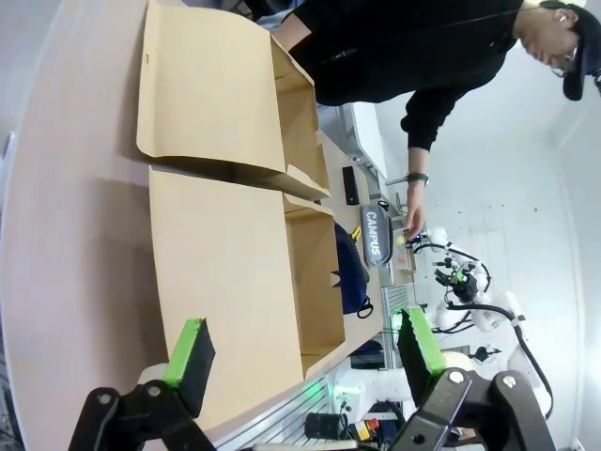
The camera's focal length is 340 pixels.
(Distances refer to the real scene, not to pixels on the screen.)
Now find how far the spot at (301, 71) is from the spot at (531, 25). Answer in a sentence.
=> In the real scene, the spot at (531, 25) and the spot at (301, 71) are separated by 0.63 meters, point to point.
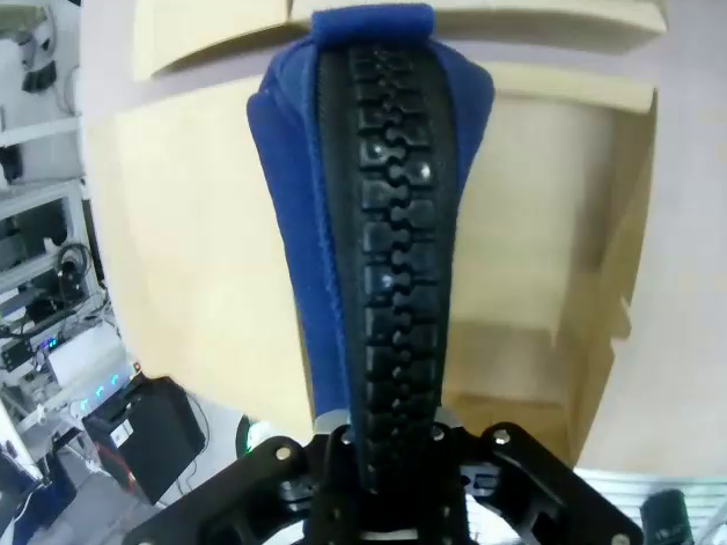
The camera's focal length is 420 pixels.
Now find how far the spot at (331, 463) is from the spot at (431, 417). Answer in a sentence.
=> In the real scene, the spot at (431, 417) and the spot at (331, 463) are separated by 0.03 meters, point to point.
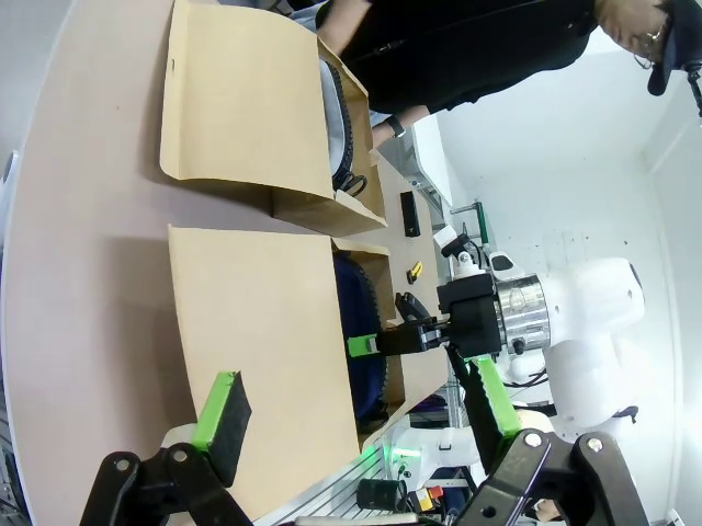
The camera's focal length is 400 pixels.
Now find how far the spot at (667, 392) is from the spot at (660, 339). Answer in a sentence.
=> In the real scene, the spot at (660, 339) and the spot at (667, 392) are separated by 0.53 meters, point to point.
